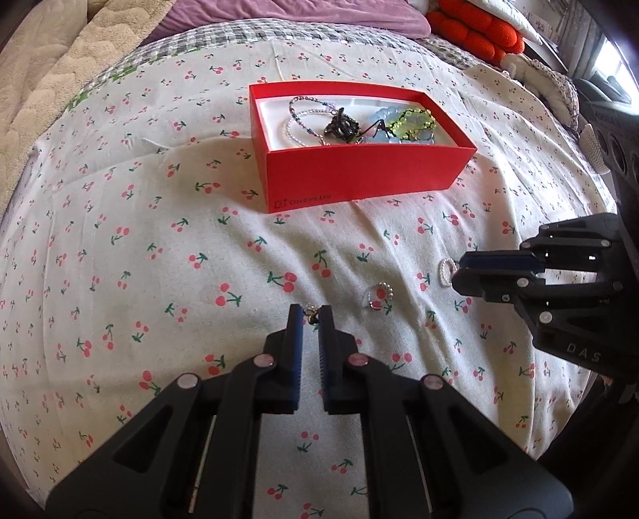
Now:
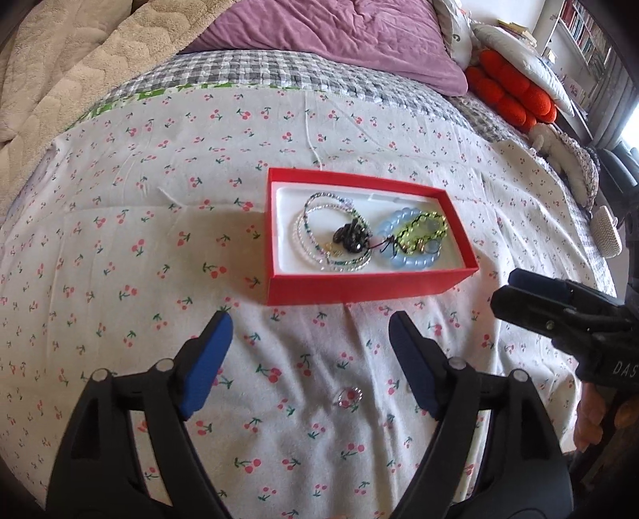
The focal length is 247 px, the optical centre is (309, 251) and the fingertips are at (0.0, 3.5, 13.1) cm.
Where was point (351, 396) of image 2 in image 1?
[381, 295]
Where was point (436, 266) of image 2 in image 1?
[435, 145]
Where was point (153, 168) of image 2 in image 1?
[136, 124]
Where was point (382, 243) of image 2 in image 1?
[373, 127]
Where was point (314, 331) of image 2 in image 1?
[324, 227]
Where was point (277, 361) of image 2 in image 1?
[290, 265]
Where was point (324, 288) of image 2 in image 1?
[325, 169]
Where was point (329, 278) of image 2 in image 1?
[326, 151]
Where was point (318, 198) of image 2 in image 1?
[301, 100]
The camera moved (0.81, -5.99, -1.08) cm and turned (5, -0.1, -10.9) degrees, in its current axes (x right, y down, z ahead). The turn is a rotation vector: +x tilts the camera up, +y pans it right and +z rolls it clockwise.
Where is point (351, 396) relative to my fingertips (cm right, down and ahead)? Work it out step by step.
Match in image 1: (381, 295)
Lens distortion: too large to triangulate
Depth ~ 16.1 cm
Right of the camera ~ 3.2 cm
Down from the camera ~ 11.0 cm
Offset = (right, down, depth) - fingertips = (3.2, 11.0, 16.1) - (0.0, 3.5, 13.1) = (3.2, 7.5, 3.0) cm
Would closing now pinch that exact spot? no
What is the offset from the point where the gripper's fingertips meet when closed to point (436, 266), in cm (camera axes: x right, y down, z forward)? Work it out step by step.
Match in image 1: (435, 145)
Lens distortion: too large to triangulate
Depth ~ 19.4 cm
Right of the camera ~ 11.1 cm
Down from the camera ~ 1.3 cm
Offset = (right, down, depth) - fingertips = (11.1, 1.3, 19.4) - (0.0, 3.5, 13.1) = (11.1, -2.2, 6.3) cm
Would closing now pinch that exact spot? no
